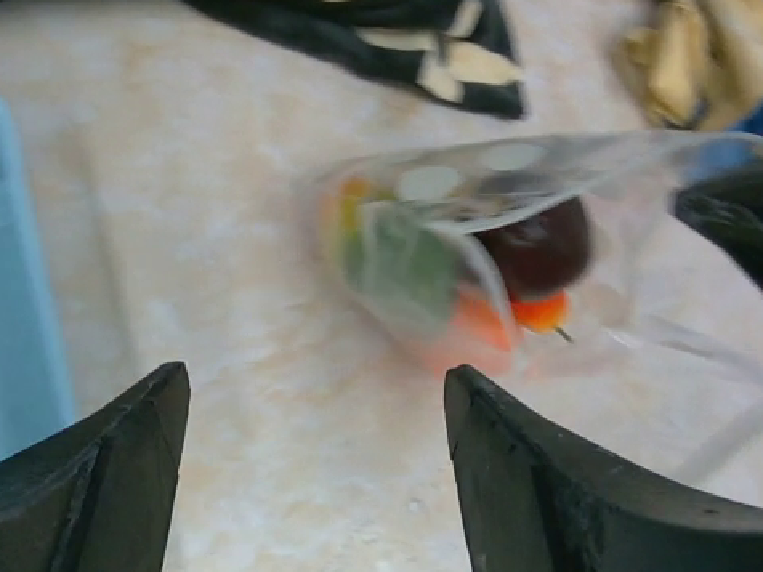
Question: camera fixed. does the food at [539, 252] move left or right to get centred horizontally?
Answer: left

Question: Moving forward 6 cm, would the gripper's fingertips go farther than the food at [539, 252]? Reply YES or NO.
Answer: NO

